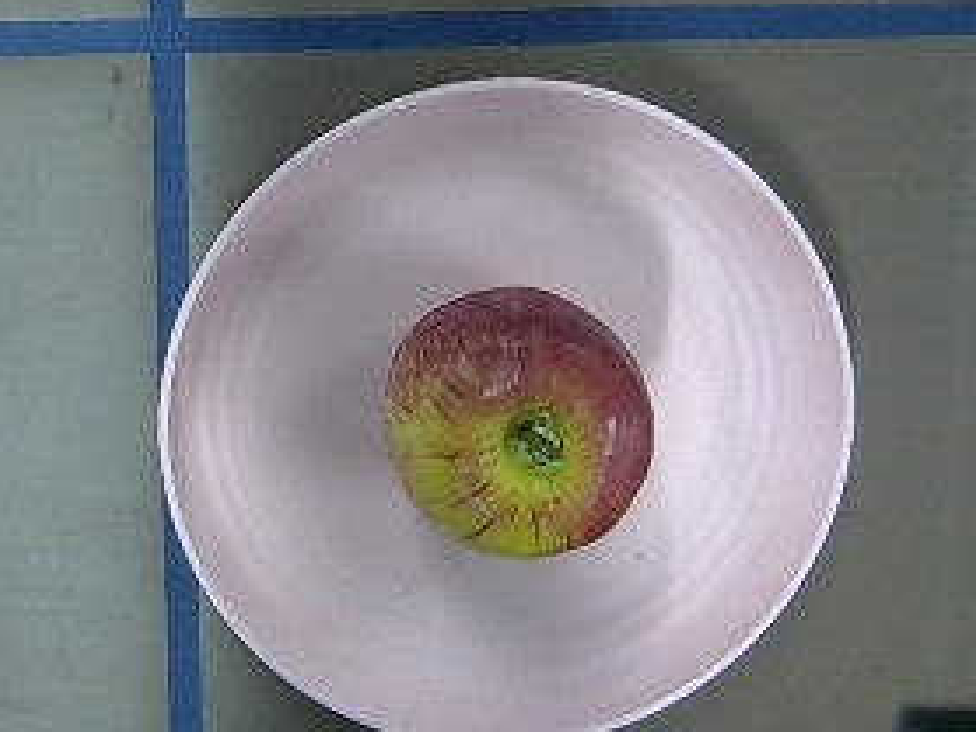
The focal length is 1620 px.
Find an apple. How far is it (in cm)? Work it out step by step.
Location: (515, 397)
Edges: (519, 288), (519, 555)
Apparent size = 555 − 288 = 267 px
Real size ≈ 6.9 cm
Depth = focal length × real size / apparent size = 1620 × 6.9 / 267 = 41.9 cm
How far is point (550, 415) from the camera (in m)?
0.417
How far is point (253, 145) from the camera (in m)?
0.477
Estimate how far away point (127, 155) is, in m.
0.476
